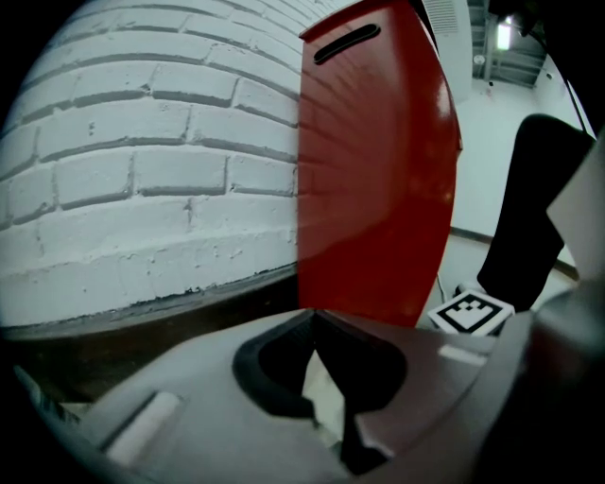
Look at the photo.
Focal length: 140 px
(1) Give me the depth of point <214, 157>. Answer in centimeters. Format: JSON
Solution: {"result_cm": 15.5}
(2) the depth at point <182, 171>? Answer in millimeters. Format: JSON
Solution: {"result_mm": 134}
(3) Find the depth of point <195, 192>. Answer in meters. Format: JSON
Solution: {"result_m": 0.151}
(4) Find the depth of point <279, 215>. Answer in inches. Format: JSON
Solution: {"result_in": 9.7}
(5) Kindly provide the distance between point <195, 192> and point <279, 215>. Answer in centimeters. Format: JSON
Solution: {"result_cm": 13.6}
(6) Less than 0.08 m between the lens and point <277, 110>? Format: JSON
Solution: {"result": false}
